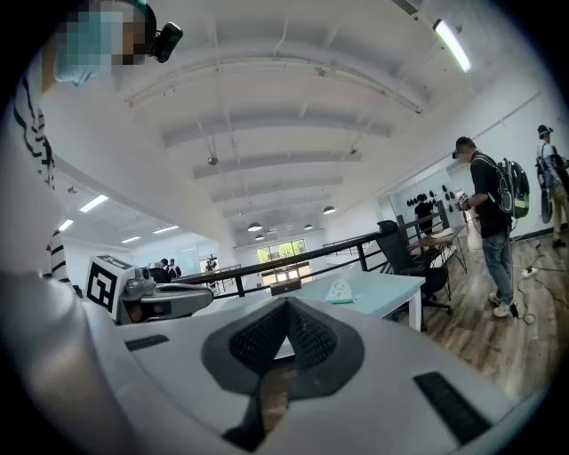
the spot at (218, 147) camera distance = 278.4 cm
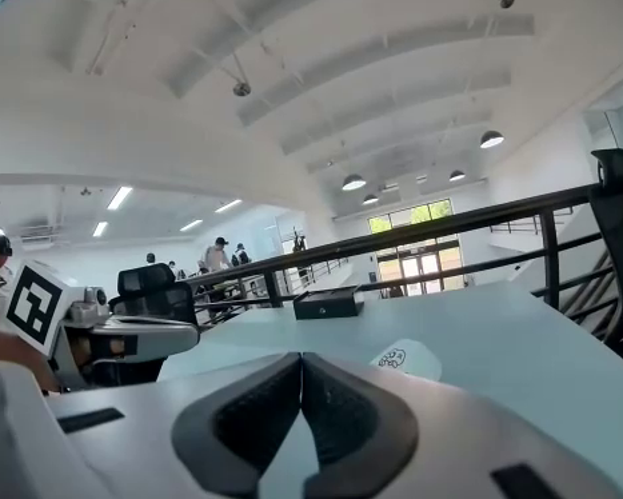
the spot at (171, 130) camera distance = 244.7 cm
